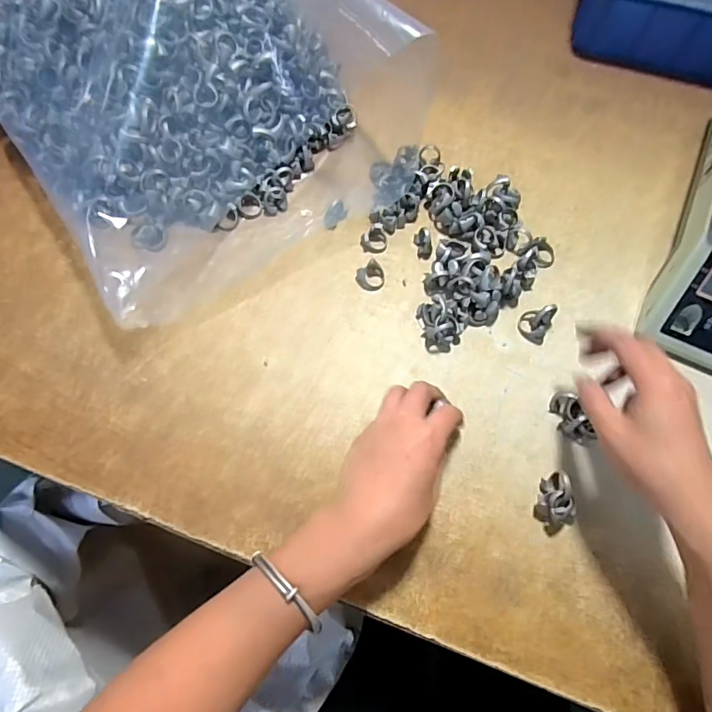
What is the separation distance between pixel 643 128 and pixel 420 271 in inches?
12.28

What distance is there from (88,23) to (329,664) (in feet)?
2.012

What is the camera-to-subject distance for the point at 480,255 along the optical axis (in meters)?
0.443

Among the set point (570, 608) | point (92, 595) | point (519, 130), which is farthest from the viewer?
point (92, 595)

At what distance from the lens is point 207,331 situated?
42.4 centimetres

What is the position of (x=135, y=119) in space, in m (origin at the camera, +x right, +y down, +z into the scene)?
(-0.193, -0.207, 0.438)

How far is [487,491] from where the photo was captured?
37.8cm

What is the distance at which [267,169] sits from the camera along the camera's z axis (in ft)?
1.536

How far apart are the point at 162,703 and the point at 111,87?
476mm

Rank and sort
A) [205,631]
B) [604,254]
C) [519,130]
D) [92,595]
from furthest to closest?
1. [92,595]
2. [519,130]
3. [604,254]
4. [205,631]

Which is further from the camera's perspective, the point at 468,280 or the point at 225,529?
the point at 468,280

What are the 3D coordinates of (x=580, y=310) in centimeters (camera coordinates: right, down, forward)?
(19.9, -4.0, 44.4)

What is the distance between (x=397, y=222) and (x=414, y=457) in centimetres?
24.4

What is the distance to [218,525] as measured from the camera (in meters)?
0.361

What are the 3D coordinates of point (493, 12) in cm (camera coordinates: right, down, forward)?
(16.9, -42.1, 61.5)

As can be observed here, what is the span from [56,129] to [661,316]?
539mm

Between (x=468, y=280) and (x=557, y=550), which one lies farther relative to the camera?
(x=468, y=280)

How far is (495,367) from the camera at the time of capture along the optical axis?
422mm

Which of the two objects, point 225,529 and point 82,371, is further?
point 82,371

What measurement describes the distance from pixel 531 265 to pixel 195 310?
0.984 ft

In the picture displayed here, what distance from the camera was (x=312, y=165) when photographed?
0.495m

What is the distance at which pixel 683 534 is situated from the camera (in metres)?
0.280

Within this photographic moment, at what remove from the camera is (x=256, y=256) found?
0.454 m
